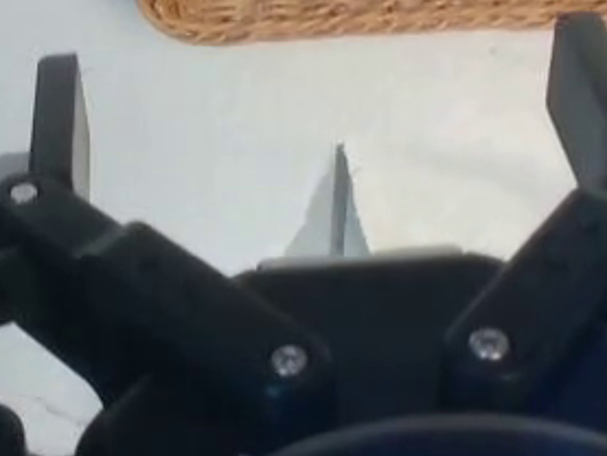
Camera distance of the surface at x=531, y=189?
81.3 cm from the camera.
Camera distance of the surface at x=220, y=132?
76.5 cm from the camera.
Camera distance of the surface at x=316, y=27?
65.5 cm from the camera.
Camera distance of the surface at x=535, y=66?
75.0 cm from the camera.
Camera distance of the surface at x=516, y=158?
79.6 cm from the camera.
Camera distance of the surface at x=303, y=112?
76.0 cm from the camera.
